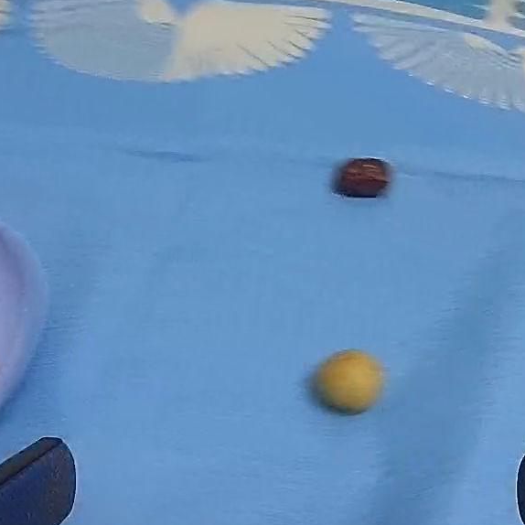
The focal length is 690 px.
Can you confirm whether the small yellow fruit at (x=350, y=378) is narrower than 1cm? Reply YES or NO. NO
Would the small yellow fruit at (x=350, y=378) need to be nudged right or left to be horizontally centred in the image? left
